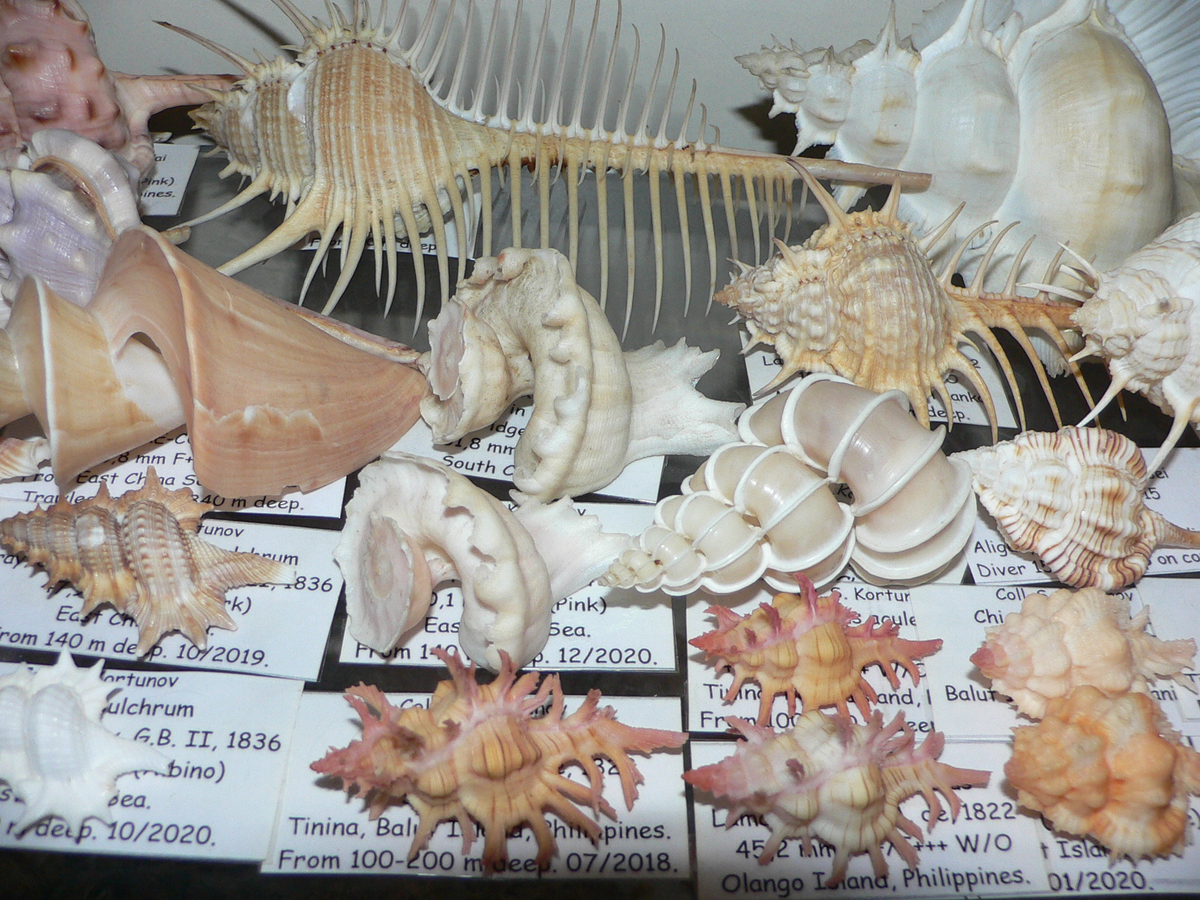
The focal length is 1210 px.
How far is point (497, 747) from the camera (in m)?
0.168
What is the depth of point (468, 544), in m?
0.188
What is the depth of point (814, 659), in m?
0.184
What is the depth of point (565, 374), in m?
0.215
